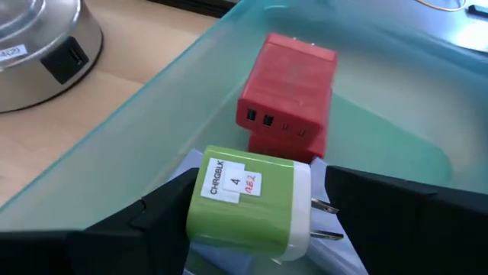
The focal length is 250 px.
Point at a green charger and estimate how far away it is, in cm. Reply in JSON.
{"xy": [248, 202], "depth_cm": 8.0}
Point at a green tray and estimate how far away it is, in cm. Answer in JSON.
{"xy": [137, 121], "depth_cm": 17.8}
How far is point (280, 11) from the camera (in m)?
0.242
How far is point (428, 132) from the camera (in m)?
0.195
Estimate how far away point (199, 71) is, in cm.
20.6
